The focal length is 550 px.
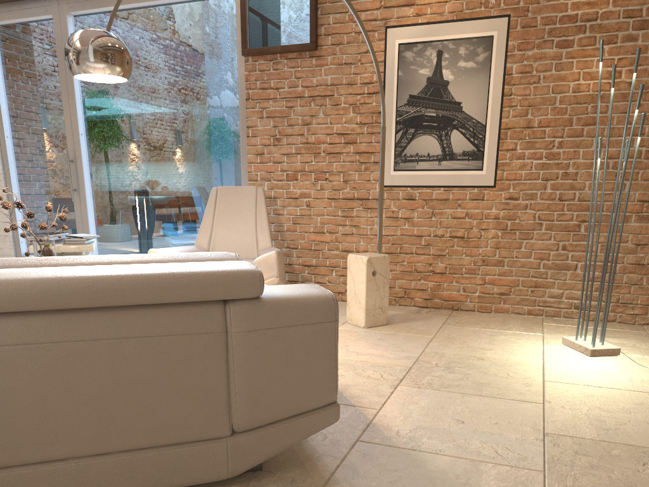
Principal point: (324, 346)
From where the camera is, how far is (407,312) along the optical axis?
454cm

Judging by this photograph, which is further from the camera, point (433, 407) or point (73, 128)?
point (73, 128)

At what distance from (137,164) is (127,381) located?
4469 millimetres

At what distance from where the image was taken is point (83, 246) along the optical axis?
469 centimetres

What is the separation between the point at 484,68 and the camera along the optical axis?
13.3 feet

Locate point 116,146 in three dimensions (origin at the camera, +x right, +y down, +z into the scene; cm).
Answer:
(-207, -198, 549)

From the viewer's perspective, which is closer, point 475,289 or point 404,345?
point 404,345

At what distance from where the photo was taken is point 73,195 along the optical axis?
226 inches

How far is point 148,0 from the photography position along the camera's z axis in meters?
4.92

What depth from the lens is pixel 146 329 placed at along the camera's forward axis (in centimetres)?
159

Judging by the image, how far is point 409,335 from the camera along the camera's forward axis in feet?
12.5

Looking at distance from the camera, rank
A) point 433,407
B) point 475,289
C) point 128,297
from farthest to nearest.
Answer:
point 475,289 > point 433,407 > point 128,297

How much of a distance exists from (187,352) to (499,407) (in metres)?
1.54

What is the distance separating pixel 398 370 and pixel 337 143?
2400mm

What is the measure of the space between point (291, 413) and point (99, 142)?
4868mm

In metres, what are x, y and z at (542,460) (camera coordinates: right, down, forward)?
(0.81, 0.42, 2.05)

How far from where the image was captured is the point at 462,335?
12.5 feet

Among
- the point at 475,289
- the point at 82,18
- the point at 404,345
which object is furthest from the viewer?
the point at 82,18

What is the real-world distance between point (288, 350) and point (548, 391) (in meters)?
1.61

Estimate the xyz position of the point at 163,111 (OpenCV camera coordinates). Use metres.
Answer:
(-1.51, -2.22, 5.21)

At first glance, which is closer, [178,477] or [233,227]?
[178,477]

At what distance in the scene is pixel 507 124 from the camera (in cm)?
412

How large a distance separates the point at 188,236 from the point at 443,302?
2.59m
